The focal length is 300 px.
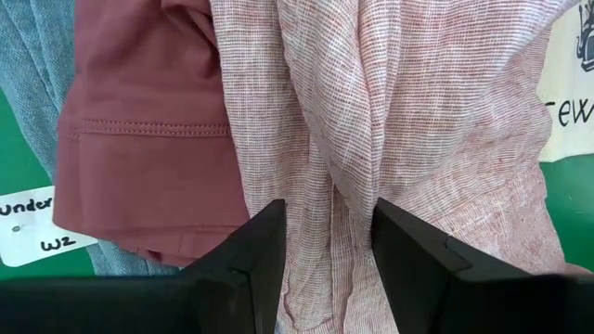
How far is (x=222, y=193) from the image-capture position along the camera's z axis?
0.429 feet

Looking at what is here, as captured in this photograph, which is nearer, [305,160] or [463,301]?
[463,301]

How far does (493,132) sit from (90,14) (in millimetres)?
185

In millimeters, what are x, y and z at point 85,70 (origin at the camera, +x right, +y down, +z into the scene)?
(-85, -40, 121)

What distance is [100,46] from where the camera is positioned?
0.387ft

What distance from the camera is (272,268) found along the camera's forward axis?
87 mm

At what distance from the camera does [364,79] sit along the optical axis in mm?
94

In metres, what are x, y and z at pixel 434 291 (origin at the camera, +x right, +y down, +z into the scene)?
(0.030, 0.027, 0.065)

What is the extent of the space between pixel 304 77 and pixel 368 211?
0.159 feet

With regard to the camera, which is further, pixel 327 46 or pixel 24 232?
pixel 24 232

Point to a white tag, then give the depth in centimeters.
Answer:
[27,223], 14.6 centimeters

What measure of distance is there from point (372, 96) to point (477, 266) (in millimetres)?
57

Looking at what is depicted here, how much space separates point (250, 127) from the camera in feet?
0.372

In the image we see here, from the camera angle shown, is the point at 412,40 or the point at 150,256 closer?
the point at 412,40

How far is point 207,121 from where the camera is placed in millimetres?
123

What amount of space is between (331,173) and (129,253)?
0.363 feet

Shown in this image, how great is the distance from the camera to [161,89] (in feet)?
0.397

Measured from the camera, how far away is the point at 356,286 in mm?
130
